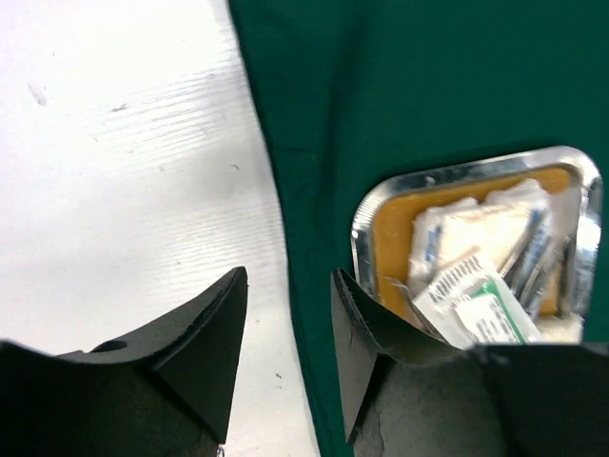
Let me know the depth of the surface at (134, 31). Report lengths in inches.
About 7.8 in from the camera.
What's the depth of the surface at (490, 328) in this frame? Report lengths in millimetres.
266 mm, roughly.
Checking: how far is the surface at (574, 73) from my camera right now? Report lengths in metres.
About 0.250 m.
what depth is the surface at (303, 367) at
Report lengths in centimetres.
The surface at (303, 367) sits about 28.4 cm away.
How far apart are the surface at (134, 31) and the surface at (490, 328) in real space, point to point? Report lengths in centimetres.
Looks like 29.4 cm.
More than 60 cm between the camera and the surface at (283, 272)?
No
